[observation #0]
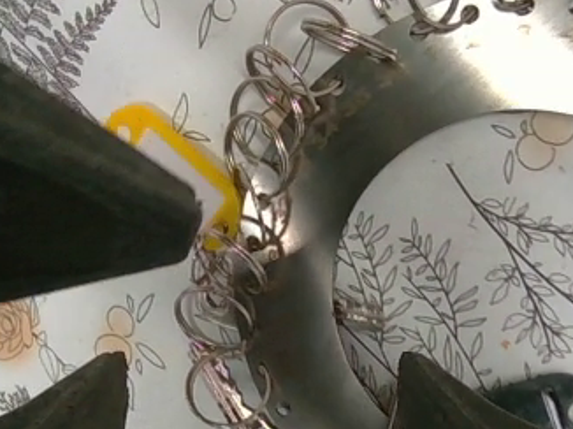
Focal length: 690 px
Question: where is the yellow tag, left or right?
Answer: left

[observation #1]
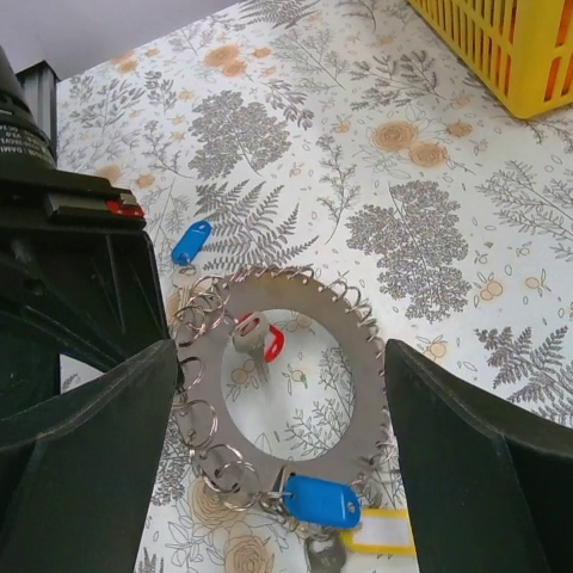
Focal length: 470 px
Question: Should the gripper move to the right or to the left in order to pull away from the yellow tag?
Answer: left

